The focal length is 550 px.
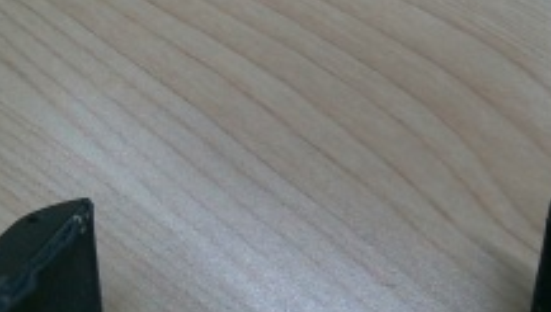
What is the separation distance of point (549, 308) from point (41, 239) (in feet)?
0.27

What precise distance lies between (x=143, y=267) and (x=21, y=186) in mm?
33

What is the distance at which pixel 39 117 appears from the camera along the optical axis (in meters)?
0.12

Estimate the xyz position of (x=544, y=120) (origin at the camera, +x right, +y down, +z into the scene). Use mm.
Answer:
(60, -8, 125)

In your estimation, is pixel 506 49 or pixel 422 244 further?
pixel 506 49

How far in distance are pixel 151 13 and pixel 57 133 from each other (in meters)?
0.04

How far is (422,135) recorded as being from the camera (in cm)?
12.2

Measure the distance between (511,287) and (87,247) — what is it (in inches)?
3.04

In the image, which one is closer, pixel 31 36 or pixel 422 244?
pixel 422 244

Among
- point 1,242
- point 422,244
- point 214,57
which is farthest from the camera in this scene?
point 214,57

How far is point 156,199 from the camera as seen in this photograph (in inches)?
4.49

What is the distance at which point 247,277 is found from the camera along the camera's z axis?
4.12 inches

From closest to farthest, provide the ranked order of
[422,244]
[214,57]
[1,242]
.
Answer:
[1,242] → [422,244] → [214,57]

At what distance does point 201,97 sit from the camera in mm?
128

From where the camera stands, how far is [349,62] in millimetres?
134

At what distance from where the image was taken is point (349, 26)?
140mm

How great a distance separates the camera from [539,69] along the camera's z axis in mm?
133

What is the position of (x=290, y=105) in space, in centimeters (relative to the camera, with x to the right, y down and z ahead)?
(0.3, -1.1, 12.7)

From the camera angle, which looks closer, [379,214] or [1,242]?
[1,242]

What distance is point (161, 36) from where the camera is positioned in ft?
0.45

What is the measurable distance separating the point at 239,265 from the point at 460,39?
0.08 meters

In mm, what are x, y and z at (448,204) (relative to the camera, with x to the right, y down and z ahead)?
(35, 10, 113)
